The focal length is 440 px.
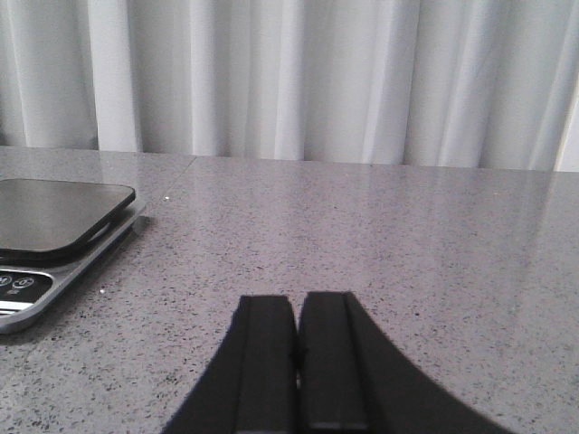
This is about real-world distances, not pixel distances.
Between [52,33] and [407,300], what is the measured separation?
0.635 metres

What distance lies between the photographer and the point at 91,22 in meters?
0.647

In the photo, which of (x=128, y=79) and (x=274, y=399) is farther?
(x=128, y=79)

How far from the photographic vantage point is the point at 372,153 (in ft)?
2.322

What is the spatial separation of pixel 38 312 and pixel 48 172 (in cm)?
36.9

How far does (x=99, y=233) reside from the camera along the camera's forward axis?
1.169ft

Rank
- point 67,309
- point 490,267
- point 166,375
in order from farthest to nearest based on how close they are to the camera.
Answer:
point 490,267
point 67,309
point 166,375

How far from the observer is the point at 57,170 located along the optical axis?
59.1cm

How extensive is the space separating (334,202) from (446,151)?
285mm

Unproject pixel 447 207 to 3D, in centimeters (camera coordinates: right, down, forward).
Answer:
(18.9, 0.1, 52.6)

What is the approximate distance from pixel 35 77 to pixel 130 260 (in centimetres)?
45.9

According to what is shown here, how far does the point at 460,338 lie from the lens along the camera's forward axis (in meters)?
0.290

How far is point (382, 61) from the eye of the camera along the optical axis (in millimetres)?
661

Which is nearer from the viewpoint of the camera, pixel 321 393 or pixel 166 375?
pixel 321 393

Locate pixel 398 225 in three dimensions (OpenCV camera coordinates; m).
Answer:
(0.117, 0.020, 0.465)

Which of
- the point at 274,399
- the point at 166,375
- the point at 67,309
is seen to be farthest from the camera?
the point at 67,309

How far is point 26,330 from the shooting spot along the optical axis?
277 millimetres

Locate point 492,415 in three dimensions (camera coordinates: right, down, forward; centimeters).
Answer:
(10.6, 10.7, 23.0)

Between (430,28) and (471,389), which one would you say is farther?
(430,28)

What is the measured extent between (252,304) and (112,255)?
12.05 inches

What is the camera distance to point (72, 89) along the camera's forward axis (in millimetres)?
701

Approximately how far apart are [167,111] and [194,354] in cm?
52.8

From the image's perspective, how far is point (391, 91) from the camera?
26.71 inches
